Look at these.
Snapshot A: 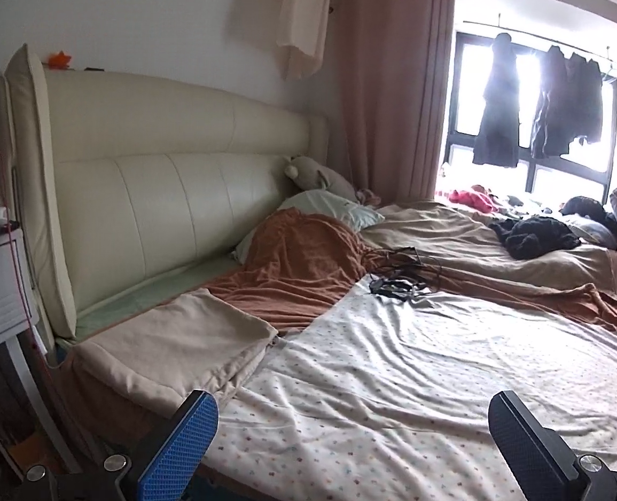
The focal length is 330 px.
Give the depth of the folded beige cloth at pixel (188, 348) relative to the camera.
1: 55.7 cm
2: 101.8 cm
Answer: 1
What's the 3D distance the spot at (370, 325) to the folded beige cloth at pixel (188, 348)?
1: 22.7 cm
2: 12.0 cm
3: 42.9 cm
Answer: 3
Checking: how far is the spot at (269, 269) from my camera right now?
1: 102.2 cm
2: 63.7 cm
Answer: 1
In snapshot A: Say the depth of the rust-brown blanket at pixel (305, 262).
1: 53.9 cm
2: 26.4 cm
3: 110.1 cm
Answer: 3
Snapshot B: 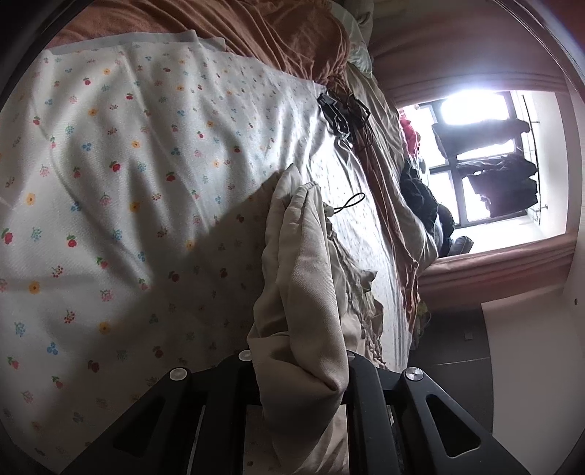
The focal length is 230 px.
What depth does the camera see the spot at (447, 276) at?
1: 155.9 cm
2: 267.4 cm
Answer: 1
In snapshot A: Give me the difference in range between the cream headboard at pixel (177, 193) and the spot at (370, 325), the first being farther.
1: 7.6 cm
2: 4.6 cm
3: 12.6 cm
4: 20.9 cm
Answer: 4
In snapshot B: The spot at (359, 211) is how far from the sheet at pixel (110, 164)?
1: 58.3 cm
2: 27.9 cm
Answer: 1
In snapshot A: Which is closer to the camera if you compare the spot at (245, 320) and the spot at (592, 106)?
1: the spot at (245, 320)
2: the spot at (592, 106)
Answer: 1
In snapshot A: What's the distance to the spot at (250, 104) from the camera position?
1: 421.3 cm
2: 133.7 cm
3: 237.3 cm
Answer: 2
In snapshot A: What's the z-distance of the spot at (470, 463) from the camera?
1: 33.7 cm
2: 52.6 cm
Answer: 1
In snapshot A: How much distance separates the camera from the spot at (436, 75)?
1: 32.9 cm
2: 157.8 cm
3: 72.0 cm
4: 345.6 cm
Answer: 2
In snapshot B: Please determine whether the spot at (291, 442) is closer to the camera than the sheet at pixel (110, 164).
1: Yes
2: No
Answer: 1
